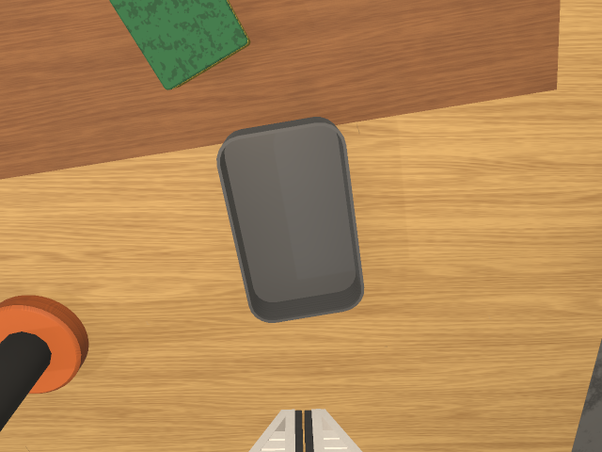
The tray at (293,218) or the spot at (410,60) — which is the hand nearer to?
Answer: The tray.
Determine if the end effector, advanced 200 mm along its pointing direction, would still be short of the spot at (204,382).
Answer: Yes.
Measured only along the gripper's pointing direction, how far away from the fingertips is the spot at (103,247) in millimetres? No need to be exact.
Answer: 244 mm.
